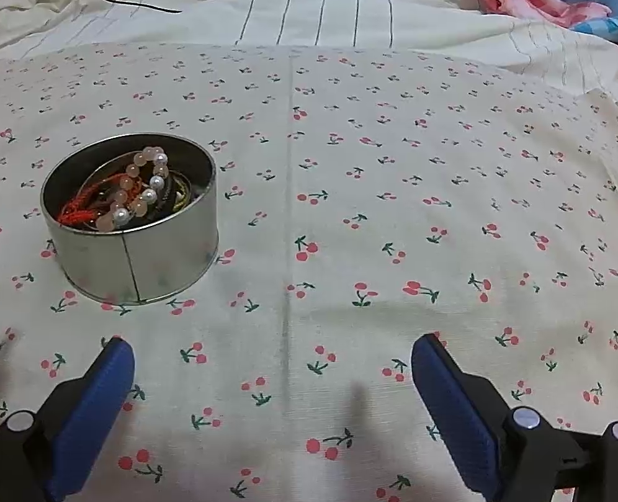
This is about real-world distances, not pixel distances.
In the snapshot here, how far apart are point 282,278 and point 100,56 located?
41.2 cm

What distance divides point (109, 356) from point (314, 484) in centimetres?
9.0

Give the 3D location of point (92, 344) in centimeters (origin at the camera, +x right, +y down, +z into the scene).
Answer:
(-10.1, 4.5, 15.6)

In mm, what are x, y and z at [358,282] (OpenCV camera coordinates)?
(25, 16, 192)

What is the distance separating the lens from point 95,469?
119mm

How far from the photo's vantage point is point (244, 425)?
0.468 ft

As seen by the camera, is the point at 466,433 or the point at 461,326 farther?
the point at 461,326

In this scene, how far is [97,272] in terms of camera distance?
6.49 inches

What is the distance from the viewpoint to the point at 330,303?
0.18 meters

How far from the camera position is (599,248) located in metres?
0.23

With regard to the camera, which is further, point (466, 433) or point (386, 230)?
point (386, 230)

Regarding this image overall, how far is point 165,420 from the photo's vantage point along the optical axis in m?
0.14

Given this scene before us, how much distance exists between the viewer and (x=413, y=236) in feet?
0.71

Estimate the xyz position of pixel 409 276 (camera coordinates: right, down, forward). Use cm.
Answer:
(5.3, 1.3, 19.6)

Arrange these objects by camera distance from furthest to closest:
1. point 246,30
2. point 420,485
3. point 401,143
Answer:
point 246,30 → point 401,143 → point 420,485

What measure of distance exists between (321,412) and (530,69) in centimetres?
61.0

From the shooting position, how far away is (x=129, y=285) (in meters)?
0.17

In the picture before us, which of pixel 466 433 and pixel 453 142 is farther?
pixel 453 142

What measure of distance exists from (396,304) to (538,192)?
0.587ft

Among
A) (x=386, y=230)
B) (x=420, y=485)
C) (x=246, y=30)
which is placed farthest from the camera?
(x=246, y=30)

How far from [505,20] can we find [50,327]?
77.6 centimetres

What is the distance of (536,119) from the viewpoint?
0.34m

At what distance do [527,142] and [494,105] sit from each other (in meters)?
0.07
